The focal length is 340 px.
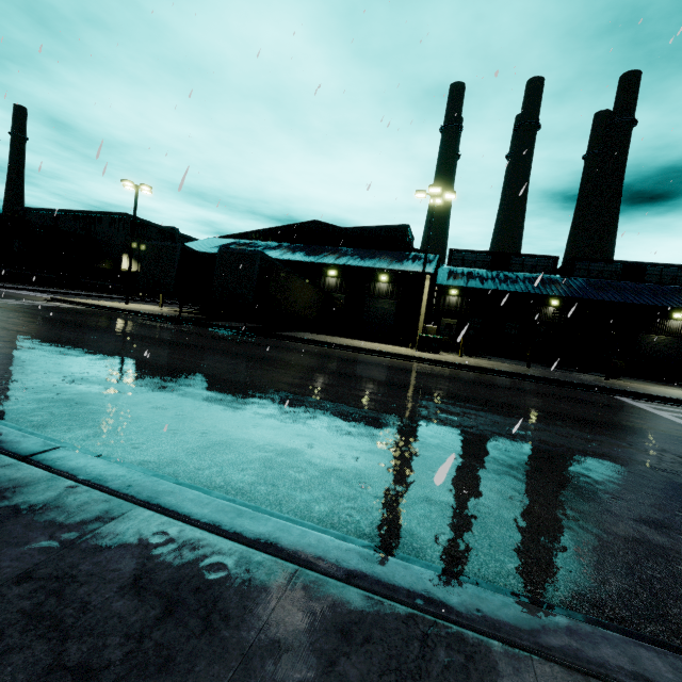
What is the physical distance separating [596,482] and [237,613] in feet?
16.6

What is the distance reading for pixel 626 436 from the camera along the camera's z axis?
758 centimetres

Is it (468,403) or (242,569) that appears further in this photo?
(468,403)

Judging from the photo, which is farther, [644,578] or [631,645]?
[644,578]

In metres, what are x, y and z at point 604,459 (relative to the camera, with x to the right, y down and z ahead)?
(4.43, 2.00, 5.73)

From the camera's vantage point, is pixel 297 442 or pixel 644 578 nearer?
pixel 644 578

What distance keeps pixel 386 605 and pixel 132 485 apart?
2.02 meters

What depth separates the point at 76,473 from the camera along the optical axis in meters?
2.67

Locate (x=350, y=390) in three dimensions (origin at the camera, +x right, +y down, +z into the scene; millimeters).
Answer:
(223, 1222, 8406)

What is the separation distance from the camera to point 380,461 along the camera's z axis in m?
4.39

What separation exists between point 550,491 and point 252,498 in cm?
357

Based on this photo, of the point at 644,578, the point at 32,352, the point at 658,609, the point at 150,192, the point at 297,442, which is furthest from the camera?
the point at 150,192

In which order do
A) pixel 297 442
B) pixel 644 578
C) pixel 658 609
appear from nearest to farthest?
pixel 658 609, pixel 644 578, pixel 297 442

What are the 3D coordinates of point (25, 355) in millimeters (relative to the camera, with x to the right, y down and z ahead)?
(-6920, 315, 7469)

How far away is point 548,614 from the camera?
1.92 metres

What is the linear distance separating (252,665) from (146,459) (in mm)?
2751

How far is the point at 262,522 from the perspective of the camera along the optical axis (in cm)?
238

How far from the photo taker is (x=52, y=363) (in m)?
7.06

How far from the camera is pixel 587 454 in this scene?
5891mm

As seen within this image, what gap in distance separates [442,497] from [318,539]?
1923 millimetres

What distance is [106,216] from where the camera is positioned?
68.9 meters

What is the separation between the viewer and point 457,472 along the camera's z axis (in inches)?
173

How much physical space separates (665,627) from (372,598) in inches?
84.1
